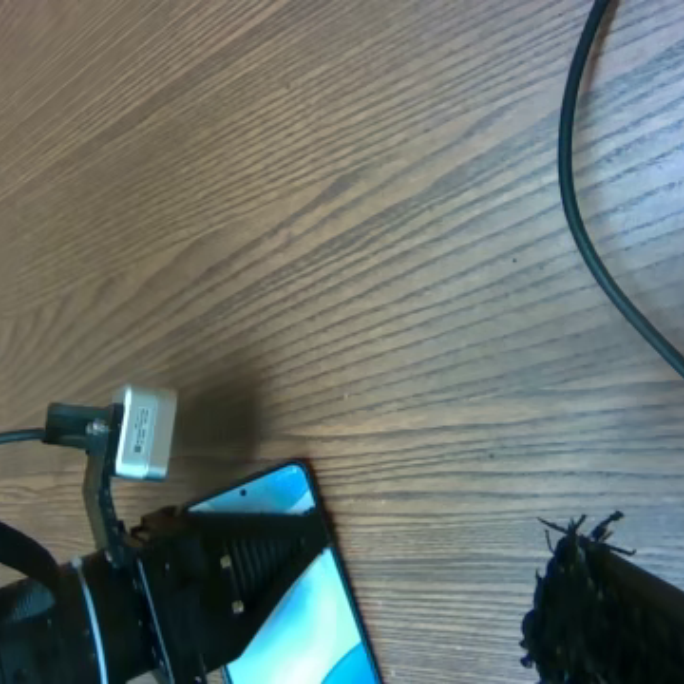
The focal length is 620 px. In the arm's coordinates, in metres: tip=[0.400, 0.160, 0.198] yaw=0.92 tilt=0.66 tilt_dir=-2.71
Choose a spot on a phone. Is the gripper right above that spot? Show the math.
Phone: pixel (308, 648)
Where the gripper would land: (529, 369)
Offset right in the picture ≈ -0.089 m
Offset up in the picture ≈ -0.149 m
Picture right, in the arm's axes = (cos(yaw), sin(yaw)) = (cos(0.92), sin(0.92)) = (0.606, 0.796)
Picture up, in the arm's axes = (-sin(yaw), cos(yaw)) = (-0.796, 0.606)
Move = offset right * picture right + offset up * picture up = -0.089 * (0.606, 0.796) + (-0.149) * (-0.796, 0.606) = (0.065, -0.161) m
New position = tip + move = (0.400, 0.160) + (0.065, -0.161) = (0.465, -0.001) m
Length of the move = sqrt(0.065^2 + (-0.161)^2) = 0.174 m
Lined up (within 0.02 m)? 0.174 >= 0.02, so no
